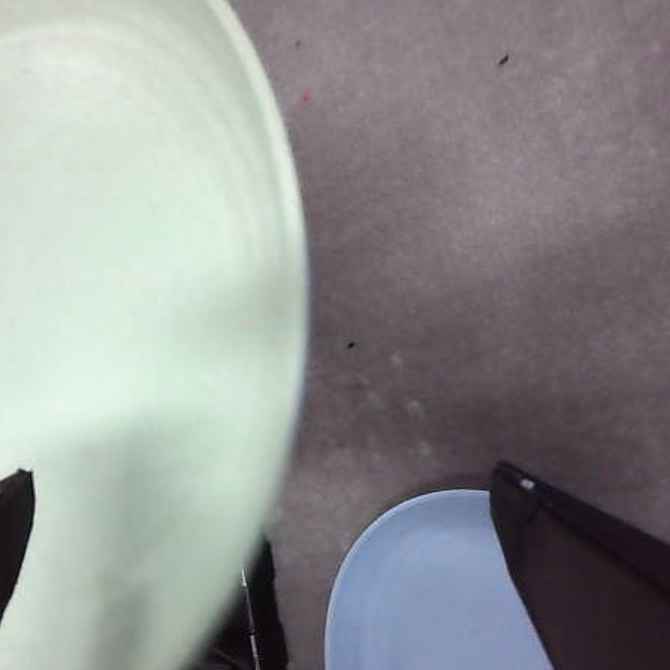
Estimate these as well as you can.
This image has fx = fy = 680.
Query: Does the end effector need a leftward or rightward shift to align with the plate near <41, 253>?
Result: left
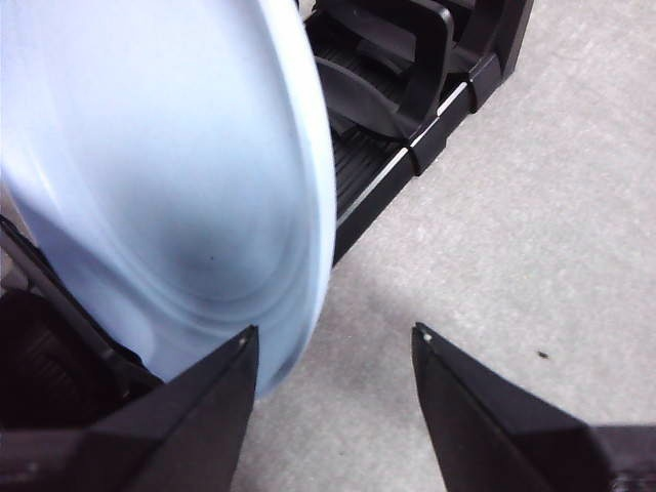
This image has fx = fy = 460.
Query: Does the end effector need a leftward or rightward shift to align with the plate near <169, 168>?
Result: left
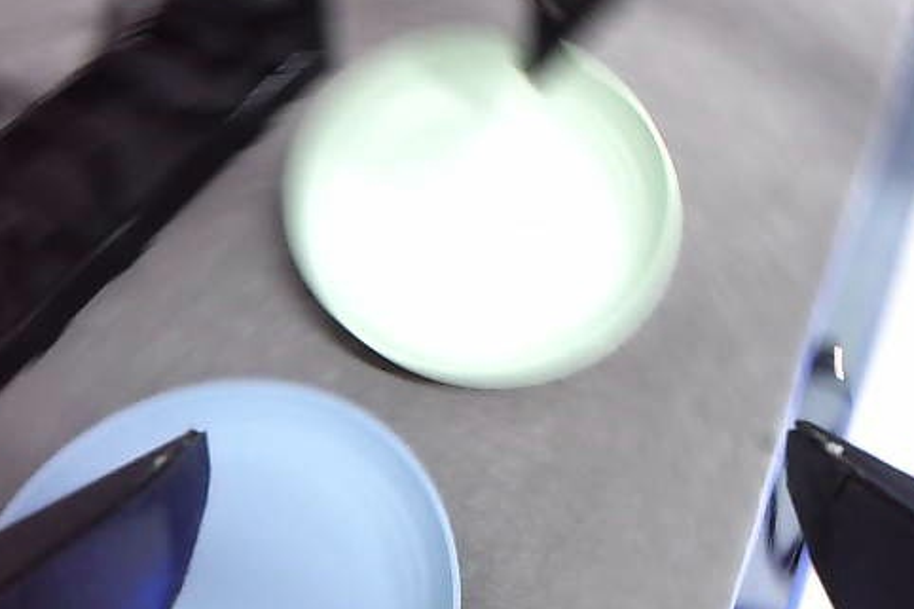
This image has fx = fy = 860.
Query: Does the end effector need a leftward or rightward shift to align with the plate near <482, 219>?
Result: left
